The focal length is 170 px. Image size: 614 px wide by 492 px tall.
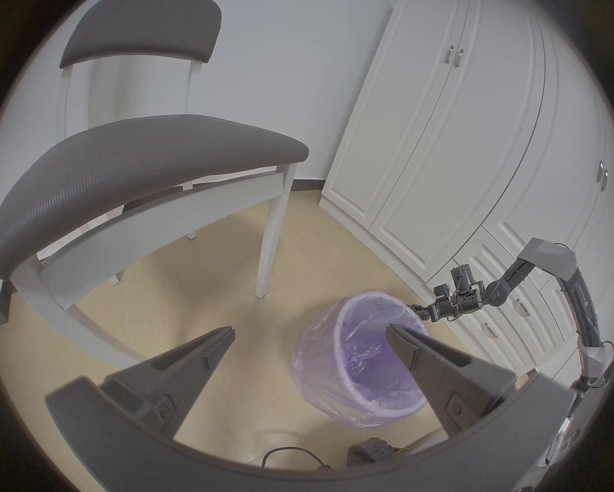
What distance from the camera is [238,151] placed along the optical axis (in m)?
0.12

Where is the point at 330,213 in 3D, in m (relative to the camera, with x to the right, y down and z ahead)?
(0.155, -0.215, 1.035)

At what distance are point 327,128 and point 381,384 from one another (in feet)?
4.07

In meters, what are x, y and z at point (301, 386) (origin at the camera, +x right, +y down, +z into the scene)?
(-0.008, 0.228, 0.222)

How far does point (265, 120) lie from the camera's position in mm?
684

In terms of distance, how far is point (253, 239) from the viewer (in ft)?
2.19

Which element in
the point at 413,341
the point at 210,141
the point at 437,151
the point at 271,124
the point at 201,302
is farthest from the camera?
the point at 271,124

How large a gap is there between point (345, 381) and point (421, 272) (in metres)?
0.70

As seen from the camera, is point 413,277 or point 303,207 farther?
point 303,207

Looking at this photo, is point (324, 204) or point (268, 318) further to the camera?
point (324, 204)

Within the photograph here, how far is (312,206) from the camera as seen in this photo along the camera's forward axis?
1052mm

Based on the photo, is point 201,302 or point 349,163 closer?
point 201,302

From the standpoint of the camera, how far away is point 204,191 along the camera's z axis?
0.13m

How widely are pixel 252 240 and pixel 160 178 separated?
0.60 meters

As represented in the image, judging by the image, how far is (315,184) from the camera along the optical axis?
4.012ft

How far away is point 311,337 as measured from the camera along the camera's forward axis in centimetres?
25.3

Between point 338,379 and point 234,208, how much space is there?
26.1cm

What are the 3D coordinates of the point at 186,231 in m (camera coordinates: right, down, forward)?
(-0.116, -0.015, 0.140)

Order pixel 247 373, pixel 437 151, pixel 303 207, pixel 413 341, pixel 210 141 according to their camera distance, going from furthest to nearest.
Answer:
pixel 303 207, pixel 437 151, pixel 247 373, pixel 210 141, pixel 413 341

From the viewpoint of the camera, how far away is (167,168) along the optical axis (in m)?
0.08

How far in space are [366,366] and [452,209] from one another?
0.65 meters

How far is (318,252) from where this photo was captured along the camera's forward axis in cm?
73.7

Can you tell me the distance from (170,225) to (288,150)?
0.15 m
